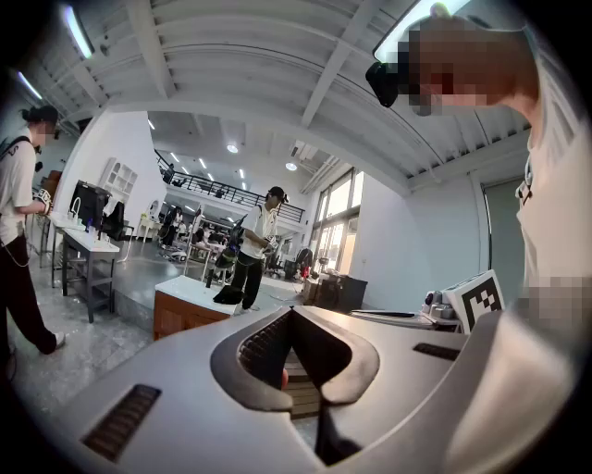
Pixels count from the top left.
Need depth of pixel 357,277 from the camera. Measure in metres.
2.67

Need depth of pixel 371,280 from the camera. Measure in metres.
2.30

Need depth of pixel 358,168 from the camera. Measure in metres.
1.78

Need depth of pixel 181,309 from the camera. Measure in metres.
0.76

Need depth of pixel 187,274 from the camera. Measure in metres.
2.49

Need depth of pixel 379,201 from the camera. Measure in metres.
2.60

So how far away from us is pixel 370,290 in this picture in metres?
2.25

